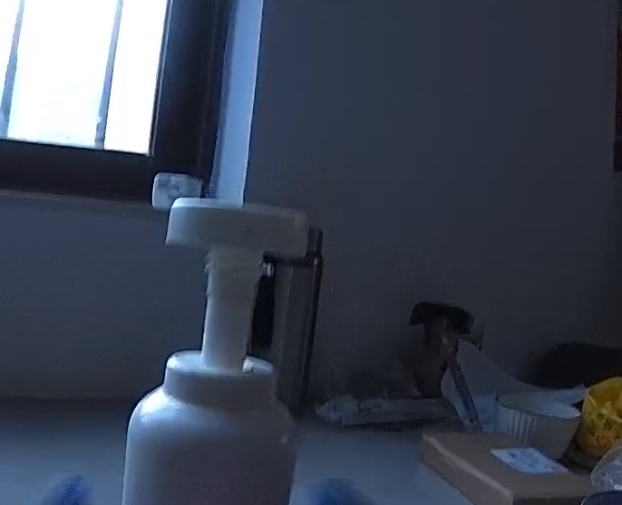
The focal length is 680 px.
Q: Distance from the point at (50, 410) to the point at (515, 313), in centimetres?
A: ~86.6 centimetres
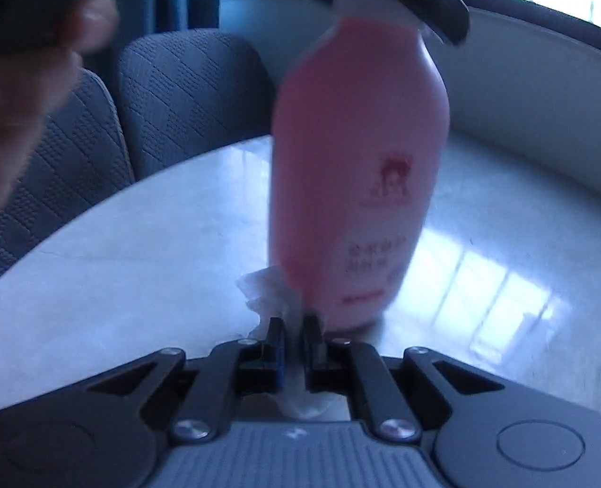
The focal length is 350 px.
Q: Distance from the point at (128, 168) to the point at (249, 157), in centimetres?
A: ~42.4 centimetres
